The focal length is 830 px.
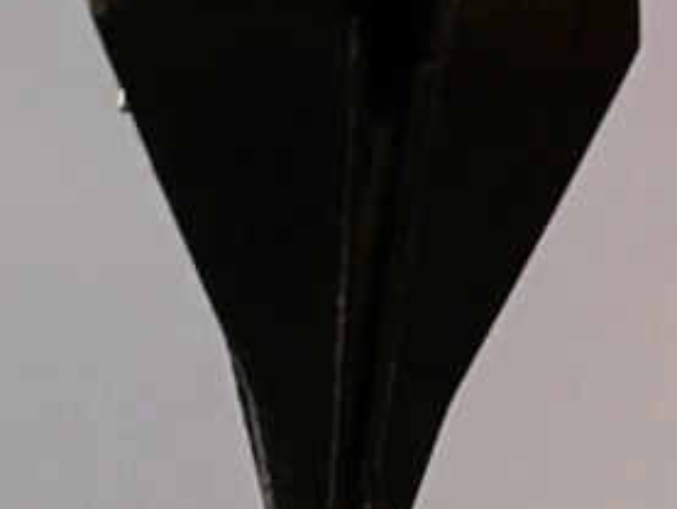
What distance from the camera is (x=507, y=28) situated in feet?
0.221

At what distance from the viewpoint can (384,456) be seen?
0.087 metres

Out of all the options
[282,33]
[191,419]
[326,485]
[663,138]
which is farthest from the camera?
[191,419]

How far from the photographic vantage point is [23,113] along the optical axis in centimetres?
63.8

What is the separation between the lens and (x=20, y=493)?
639mm

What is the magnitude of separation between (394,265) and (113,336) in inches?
22.68

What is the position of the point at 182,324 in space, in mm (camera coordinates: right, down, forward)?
(-117, 52, 610)

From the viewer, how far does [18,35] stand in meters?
0.640

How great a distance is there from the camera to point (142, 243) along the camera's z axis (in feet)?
2.022

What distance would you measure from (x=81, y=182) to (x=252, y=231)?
593 millimetres

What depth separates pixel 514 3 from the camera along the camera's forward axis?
0.067 m

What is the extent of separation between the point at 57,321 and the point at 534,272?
368mm

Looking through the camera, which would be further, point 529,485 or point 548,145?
point 529,485

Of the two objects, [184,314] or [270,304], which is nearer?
[270,304]

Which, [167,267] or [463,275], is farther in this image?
[167,267]

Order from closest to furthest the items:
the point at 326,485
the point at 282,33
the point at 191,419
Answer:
the point at 282,33, the point at 326,485, the point at 191,419

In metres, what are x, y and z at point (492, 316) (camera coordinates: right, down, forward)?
(0.015, 0.006, 0.081)

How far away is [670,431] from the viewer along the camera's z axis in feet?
1.776

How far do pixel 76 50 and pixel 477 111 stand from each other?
620mm

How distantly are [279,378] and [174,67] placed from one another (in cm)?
3.1

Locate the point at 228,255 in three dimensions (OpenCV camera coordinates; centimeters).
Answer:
(-0.9, 0.0, 7.0)

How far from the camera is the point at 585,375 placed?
0.554 m

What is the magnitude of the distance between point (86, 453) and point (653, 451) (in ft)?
1.421
